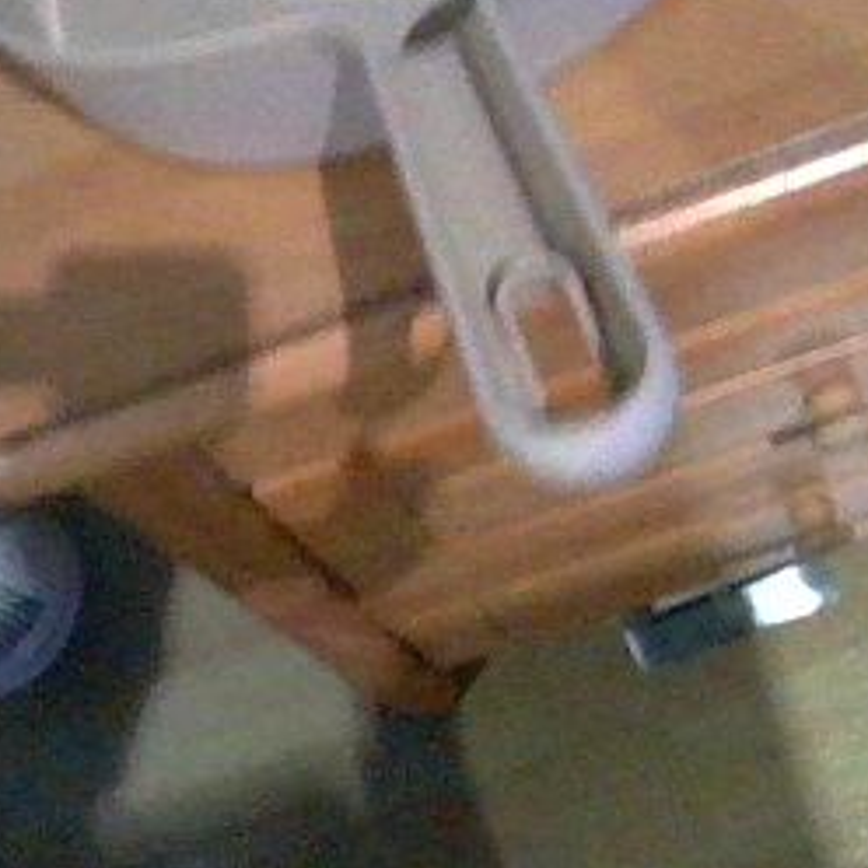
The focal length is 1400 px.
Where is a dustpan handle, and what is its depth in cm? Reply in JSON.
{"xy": [512, 225], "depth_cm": 25.1}
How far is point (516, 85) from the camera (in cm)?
25.6
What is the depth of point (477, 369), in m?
0.219
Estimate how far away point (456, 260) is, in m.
0.245
